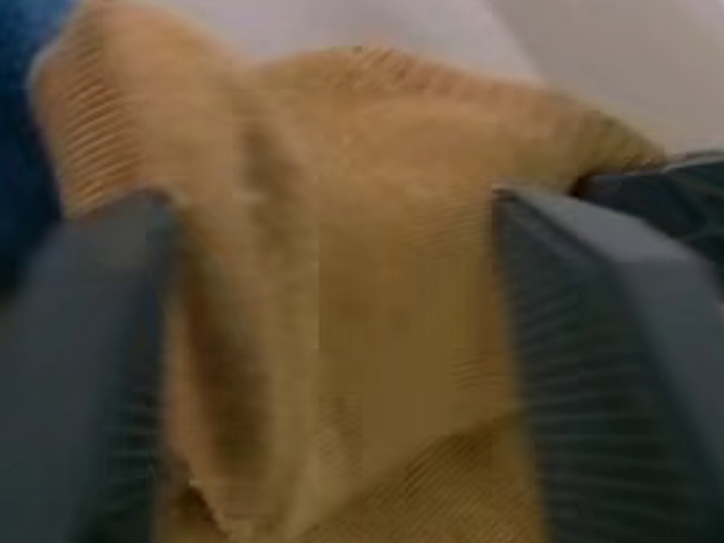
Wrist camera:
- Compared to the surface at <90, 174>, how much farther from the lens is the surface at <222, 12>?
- 12.2 centimetres
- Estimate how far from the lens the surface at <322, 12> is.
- 30.4 centimetres
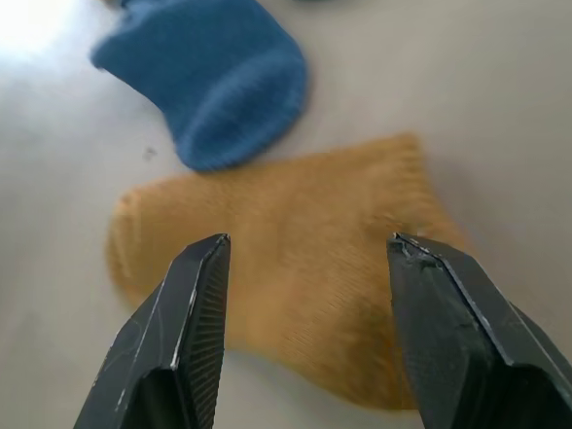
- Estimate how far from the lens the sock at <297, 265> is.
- 13.1 centimetres
